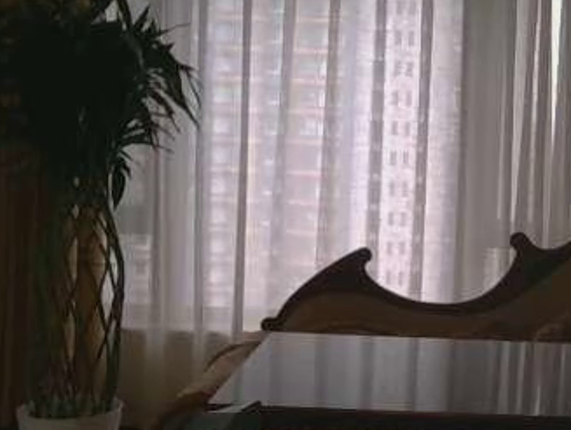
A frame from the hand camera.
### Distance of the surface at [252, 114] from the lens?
Close to 3.01 m.

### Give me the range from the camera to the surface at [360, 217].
I'd say 2.96 m.

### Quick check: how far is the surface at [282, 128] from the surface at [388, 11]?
They're about 0.67 m apart.

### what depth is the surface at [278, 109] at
The camera is 3.00 m from the surface at [278, 109].

